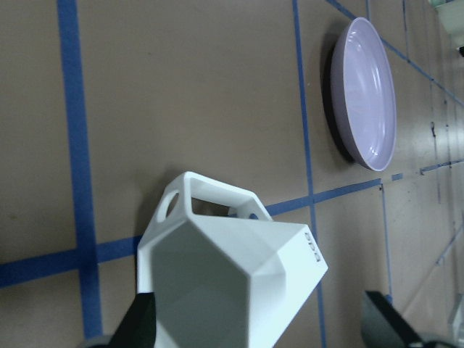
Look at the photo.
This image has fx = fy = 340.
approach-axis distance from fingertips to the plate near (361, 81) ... 0.32 metres
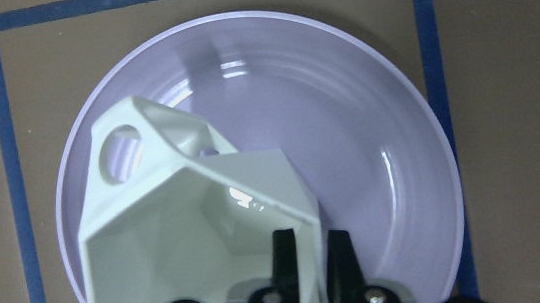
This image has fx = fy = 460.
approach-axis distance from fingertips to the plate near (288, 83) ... 0.08 metres
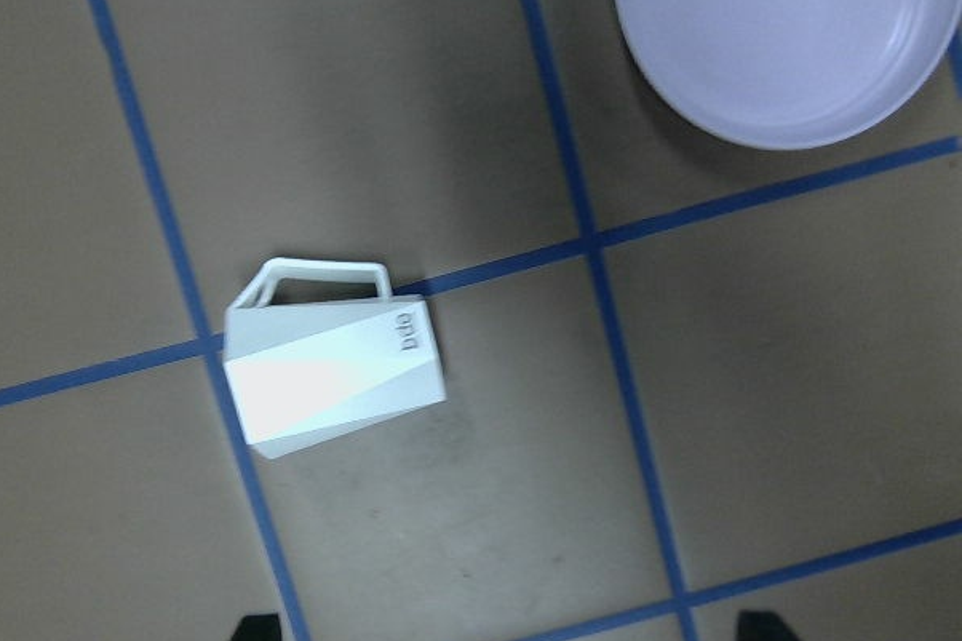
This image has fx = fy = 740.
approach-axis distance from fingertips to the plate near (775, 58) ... 0.29 metres
